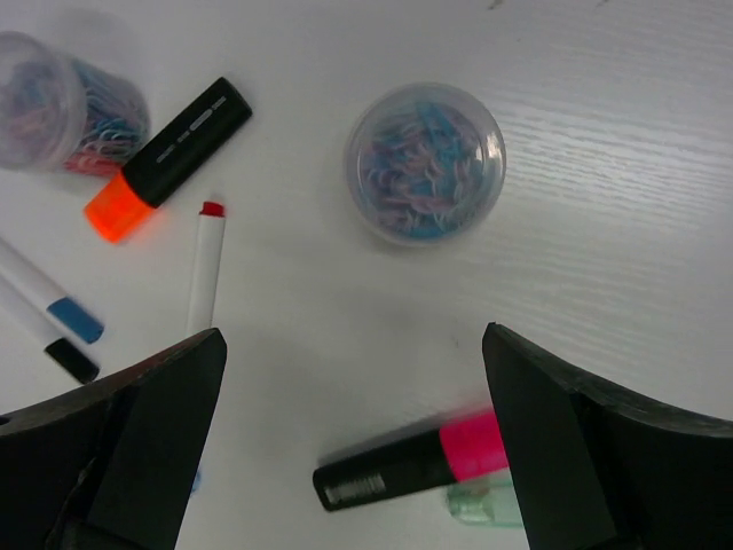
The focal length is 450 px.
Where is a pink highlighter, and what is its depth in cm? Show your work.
Location: (454, 453)
Endpoints: (401, 440), (417, 490)
Size in the image = sqrt((417 - 401)**2 + (490 - 440)**2) = 52 px
True size ~ 2.4 cm
Distance from the camera = focal length * true size / size in the image = 450 * 2.4 / 52 = 20.8 cm
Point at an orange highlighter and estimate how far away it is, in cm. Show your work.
Location: (218, 114)
Endpoints: (149, 142), (185, 179)
Size in the image = sqrt((185 - 149)**2 + (179 - 142)**2) = 52 px
True size ~ 2.5 cm
Distance from the camera = focal length * true size / size in the image = 450 * 2.5 / 52 = 21.6 cm
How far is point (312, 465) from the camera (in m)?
0.24
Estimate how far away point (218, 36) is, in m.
0.23
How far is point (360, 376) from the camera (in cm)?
23.0
